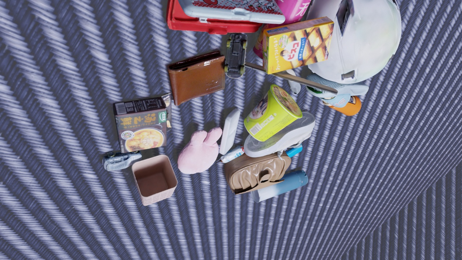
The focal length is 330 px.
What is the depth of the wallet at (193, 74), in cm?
71.1
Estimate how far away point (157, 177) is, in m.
0.776
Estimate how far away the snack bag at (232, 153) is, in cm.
95.3
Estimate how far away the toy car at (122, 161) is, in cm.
77.7
